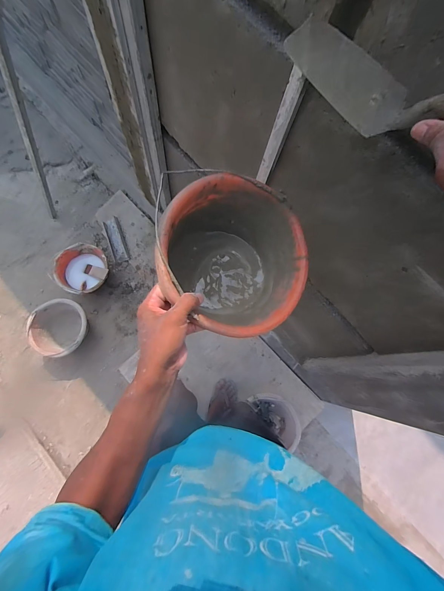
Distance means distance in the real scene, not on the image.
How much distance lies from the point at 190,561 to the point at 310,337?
35.49 inches

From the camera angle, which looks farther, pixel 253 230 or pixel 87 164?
pixel 87 164

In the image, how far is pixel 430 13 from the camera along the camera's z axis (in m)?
0.27

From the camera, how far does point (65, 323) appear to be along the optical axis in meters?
1.33

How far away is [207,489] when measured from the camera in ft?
0.99

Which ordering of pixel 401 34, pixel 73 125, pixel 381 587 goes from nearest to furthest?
pixel 381 587
pixel 401 34
pixel 73 125

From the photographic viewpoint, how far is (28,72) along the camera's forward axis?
4.885 feet

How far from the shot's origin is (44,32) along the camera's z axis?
1.10m

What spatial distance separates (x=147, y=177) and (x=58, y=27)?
581mm

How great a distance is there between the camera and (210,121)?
0.65 meters

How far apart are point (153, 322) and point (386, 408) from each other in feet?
2.41

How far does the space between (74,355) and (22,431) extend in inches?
14.75

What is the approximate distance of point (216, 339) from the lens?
4.520 ft

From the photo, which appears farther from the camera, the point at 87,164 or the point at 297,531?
the point at 87,164

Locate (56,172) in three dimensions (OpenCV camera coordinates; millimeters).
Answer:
(-946, -706, 1574)

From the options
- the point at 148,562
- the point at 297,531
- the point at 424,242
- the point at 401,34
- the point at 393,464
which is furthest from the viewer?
the point at 393,464

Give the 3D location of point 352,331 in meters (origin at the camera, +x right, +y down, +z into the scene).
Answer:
(0.373, 0.104, 0.785)

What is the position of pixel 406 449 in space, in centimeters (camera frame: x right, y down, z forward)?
(79.8, 66.7, 119.1)

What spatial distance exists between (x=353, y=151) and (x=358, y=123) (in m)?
0.18

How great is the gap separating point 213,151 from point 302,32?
17.46 inches

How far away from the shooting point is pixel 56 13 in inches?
36.30

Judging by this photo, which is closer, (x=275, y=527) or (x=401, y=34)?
(x=275, y=527)

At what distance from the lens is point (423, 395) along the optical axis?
0.61 m
